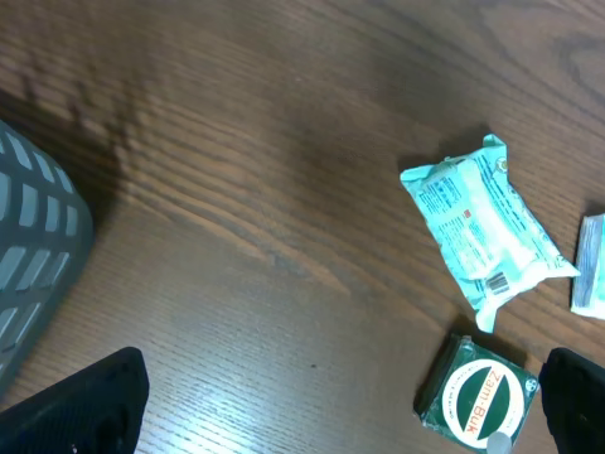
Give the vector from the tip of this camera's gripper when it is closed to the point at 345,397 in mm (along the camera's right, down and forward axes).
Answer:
(22, 85, 187)

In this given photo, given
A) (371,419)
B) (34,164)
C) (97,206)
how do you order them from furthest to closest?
1. (97,206)
2. (371,419)
3. (34,164)

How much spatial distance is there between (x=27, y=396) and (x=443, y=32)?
399 mm

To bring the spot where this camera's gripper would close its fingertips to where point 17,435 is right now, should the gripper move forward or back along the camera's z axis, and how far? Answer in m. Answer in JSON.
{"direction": "back", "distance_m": 0.031}

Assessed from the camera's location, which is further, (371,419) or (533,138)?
(533,138)

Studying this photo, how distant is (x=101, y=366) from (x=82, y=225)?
0.208m

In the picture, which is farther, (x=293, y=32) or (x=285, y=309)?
(x=293, y=32)

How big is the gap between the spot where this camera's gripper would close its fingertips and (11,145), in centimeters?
18.9

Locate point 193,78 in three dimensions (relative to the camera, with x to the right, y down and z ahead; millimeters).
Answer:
(-81, -111, 315)

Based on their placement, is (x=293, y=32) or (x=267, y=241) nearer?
(x=267, y=241)

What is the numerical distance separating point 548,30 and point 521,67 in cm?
4.4

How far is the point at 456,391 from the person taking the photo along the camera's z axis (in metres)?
0.258

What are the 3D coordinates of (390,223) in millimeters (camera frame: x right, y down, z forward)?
(65, -2, 299)

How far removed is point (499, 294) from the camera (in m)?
0.260

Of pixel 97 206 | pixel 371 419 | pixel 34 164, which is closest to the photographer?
pixel 34 164

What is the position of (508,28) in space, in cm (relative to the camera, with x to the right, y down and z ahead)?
(17.1, -16.5, 32.2)

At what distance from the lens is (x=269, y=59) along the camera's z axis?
0.317 m

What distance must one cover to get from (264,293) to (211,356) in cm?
5.5

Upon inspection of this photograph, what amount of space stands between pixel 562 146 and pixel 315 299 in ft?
0.755

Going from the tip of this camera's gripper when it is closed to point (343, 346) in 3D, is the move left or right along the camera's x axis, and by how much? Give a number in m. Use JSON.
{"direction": "right", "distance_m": 0.021}

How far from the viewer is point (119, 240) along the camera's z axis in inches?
11.70

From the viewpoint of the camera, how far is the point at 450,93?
314 millimetres

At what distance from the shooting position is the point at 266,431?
0.279 m

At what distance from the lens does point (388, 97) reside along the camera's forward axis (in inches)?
12.33

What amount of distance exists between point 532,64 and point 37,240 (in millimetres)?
363

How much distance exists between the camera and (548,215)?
0.300m

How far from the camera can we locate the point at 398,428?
279 millimetres
